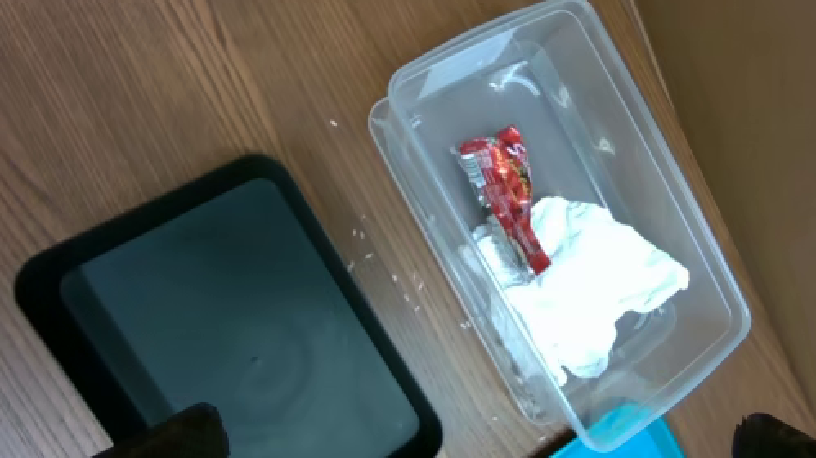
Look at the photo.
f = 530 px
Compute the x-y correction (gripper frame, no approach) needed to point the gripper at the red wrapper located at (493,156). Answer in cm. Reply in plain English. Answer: You'd move 0.8 centimetres right and 6.4 centimetres down.
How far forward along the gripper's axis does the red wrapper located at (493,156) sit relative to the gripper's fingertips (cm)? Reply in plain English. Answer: Looks like 38.7 centimetres.
